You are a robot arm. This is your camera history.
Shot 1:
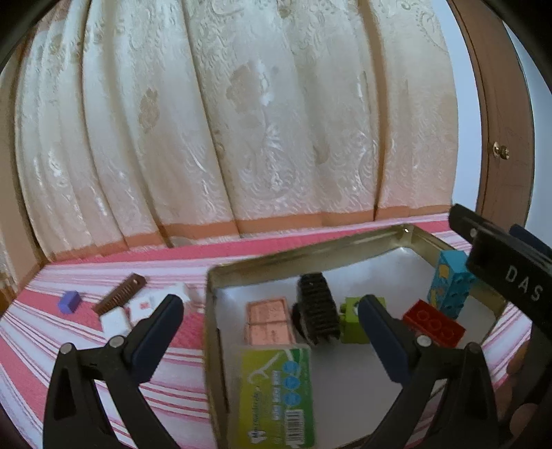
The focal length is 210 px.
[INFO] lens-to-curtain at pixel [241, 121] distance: 0.29 metres
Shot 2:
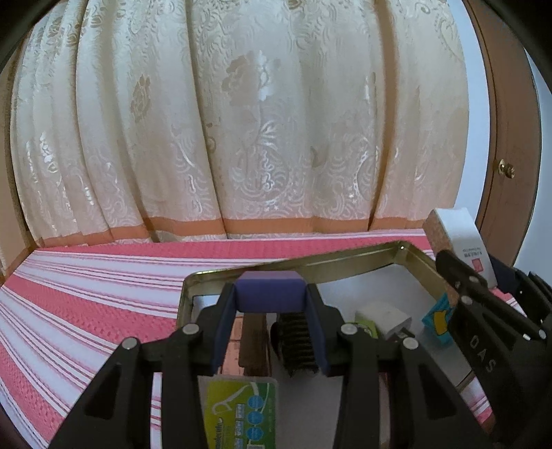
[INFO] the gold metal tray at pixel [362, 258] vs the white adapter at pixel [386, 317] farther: The gold metal tray
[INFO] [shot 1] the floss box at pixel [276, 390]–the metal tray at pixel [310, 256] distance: 0.17 metres
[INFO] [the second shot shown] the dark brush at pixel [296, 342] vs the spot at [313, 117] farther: The spot at [313, 117]
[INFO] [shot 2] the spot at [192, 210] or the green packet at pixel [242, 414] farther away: The spot at [192, 210]
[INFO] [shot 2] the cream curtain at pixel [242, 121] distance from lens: 0.27 metres
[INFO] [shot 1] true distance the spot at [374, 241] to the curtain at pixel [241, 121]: 0.27 metres
